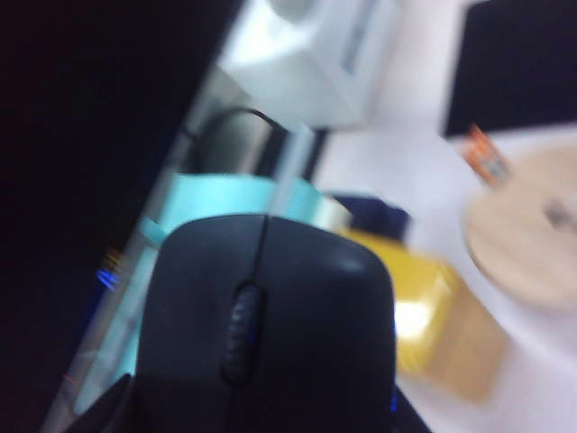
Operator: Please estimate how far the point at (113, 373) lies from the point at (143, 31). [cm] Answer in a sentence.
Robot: The distance of the point at (113, 373) from the point at (143, 31) is about 28.5 centimetres.
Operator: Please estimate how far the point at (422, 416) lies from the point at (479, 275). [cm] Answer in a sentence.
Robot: The distance of the point at (422, 416) from the point at (479, 275) is about 11.4 centimetres.
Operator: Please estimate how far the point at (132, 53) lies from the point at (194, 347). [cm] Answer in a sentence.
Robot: The distance of the point at (132, 53) from the point at (194, 347) is about 26.1 centimetres.
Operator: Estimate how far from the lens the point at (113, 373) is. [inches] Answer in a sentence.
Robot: The camera is separated from the point at (113, 373) by 14.4 inches.
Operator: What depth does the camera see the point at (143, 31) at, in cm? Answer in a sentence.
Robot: The camera sees the point at (143, 31) at a depth of 28.6 centimetres.
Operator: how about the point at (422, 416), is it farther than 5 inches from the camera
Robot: yes
